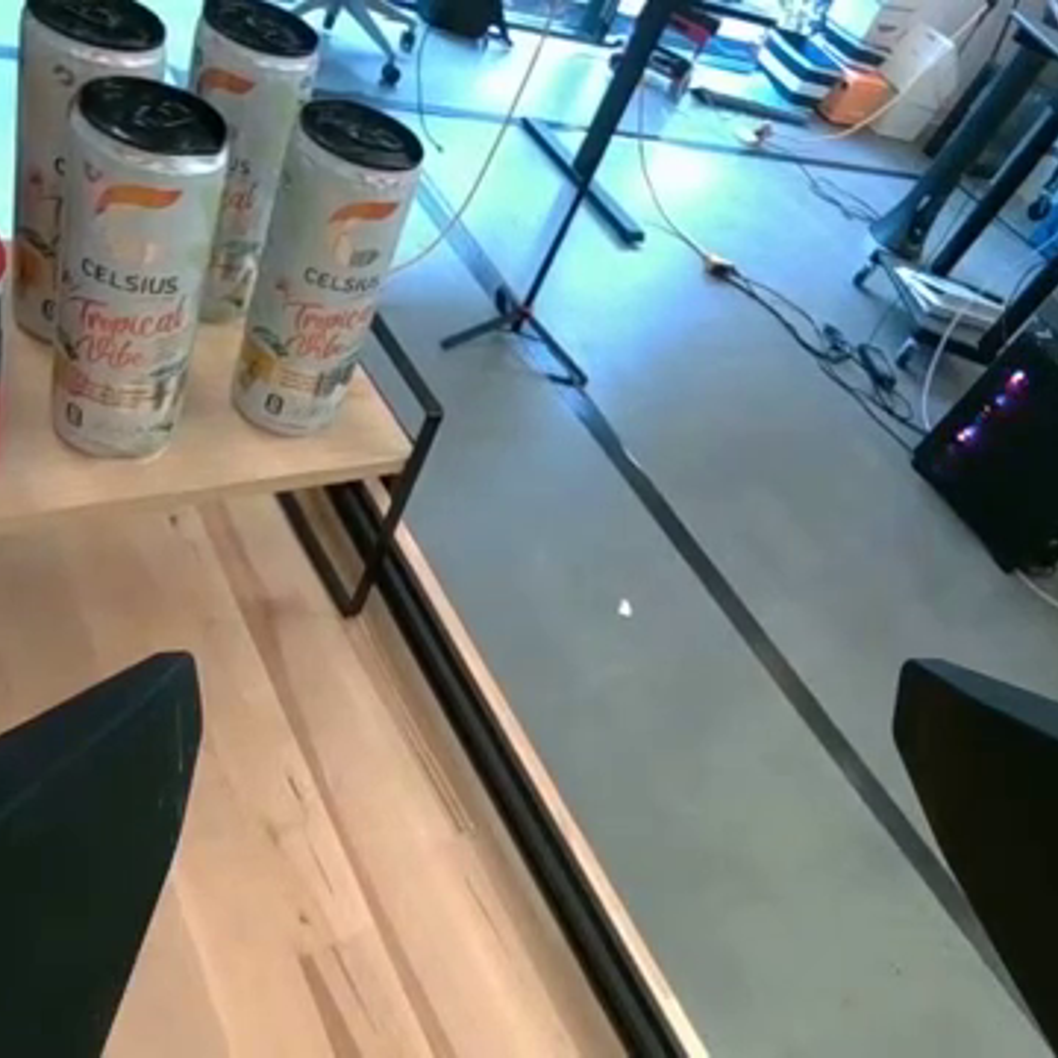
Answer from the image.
* **width across the dark-topped can near <351, 171>:** 5.3 centimeters
* **depth reading for the dark-topped can near <351, 171>:** 38.8 centimeters
* **the dark-topped can near <351, 171> length:** 15.8 centimeters
